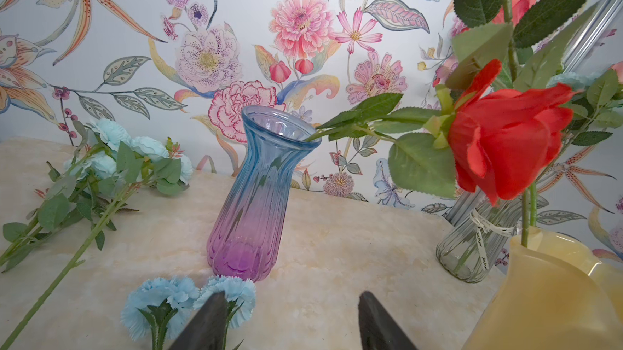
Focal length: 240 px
<question>If this photo were mirrored left-to-right, would the blue flower seen at 241,289 then appear to the right of the yellow vase?</question>
<answer>yes</answer>
<question>In Hebrew reading order, which of the yellow vase or the blue flower seen at 241,289 would be read last?</question>
<answer>the blue flower</answer>
<question>If you scatter-plot the objects' pixel coordinates on matplotlib's default y-up axes without inverting them, which of the red rose seen at 507,126 or the blue flower seen at 241,289 is plotted lower?</question>
<answer>the red rose</answer>
<question>Which side should I shove the red rose seen at 507,126 from, left or right, so it slides out of the frame across the closer side edge?</question>
<answer>left</answer>
<question>Moving straight from the camera at a steady speed, which of the red rose seen at 507,126 or the blue flower seen at 241,289 would be reached later?</question>
<answer>the blue flower</answer>
<question>Suppose a sheet of paper hides the photo's left half. Would most of the red rose seen at 507,126 be hidden?</question>
<answer>no</answer>
